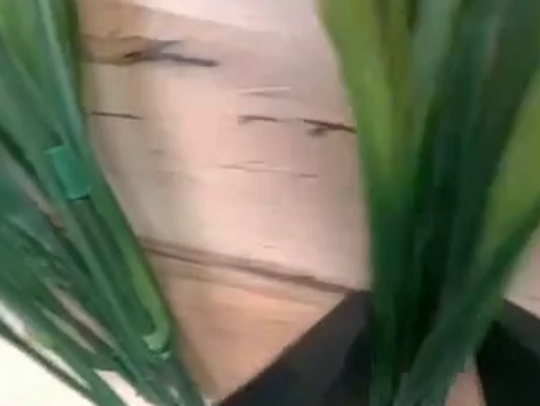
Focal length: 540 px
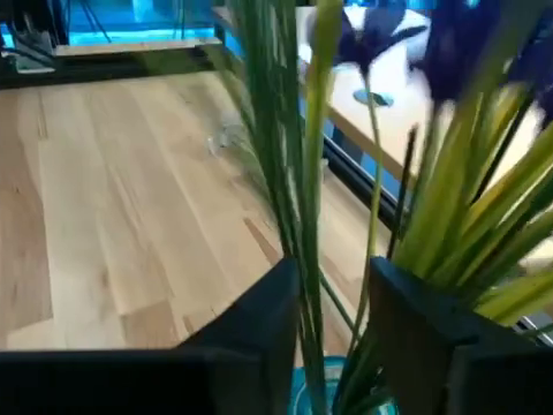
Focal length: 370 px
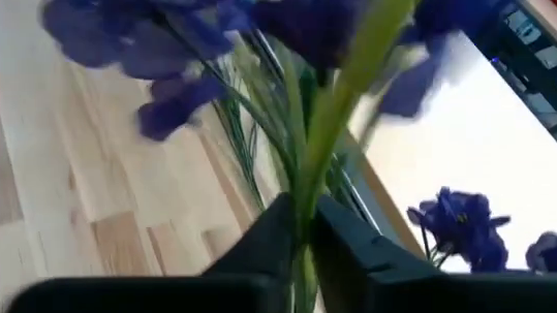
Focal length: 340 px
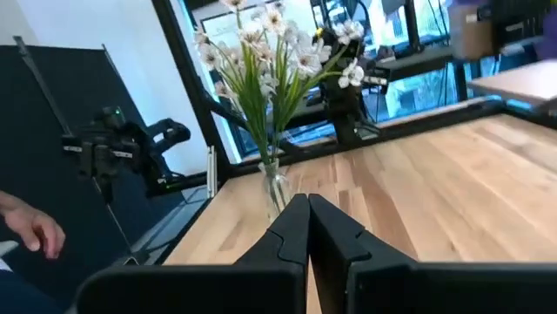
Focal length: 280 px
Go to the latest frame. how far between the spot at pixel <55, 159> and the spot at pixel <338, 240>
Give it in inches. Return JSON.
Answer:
{"answer_in": 96.6}
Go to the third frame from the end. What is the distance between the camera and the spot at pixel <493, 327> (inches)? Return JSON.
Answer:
{"answer_in": 2.4}
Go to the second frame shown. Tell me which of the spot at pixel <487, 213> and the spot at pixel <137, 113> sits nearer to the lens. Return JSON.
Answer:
{"answer": "spot at pixel <487, 213>"}
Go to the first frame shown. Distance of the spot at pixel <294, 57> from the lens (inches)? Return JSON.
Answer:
{"answer_in": 3.4}
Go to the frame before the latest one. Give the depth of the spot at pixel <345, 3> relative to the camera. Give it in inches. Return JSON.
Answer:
{"answer_in": 3.1}
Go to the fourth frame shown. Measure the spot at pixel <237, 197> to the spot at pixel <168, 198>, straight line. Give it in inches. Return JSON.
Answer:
{"answer_in": 101.4}
